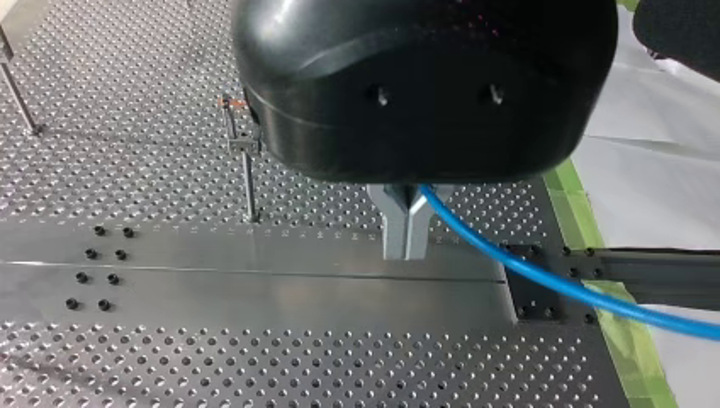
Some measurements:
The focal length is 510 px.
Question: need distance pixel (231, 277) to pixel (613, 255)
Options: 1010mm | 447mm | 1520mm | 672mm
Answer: 447mm

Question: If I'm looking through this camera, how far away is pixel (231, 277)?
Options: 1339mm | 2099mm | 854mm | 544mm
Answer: 544mm

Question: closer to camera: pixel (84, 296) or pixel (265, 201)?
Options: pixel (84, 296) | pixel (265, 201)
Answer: pixel (84, 296)

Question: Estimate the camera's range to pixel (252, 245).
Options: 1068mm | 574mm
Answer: 574mm

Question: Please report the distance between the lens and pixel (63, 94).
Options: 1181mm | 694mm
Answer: 694mm

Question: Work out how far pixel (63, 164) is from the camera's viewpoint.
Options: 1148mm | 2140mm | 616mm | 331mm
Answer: 616mm

